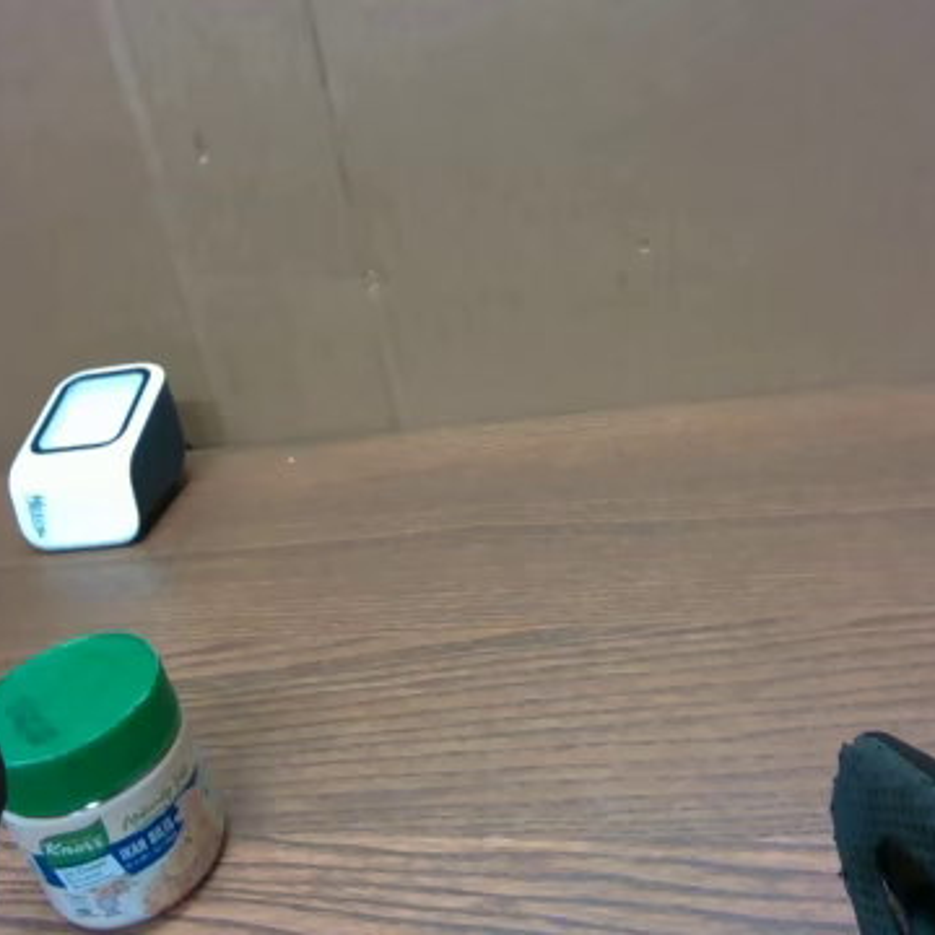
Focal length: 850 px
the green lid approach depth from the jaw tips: 14.7 cm
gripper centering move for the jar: 10.5 cm left and 15.0 cm down
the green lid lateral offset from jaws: 11.8 cm left
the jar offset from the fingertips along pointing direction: 12.9 cm
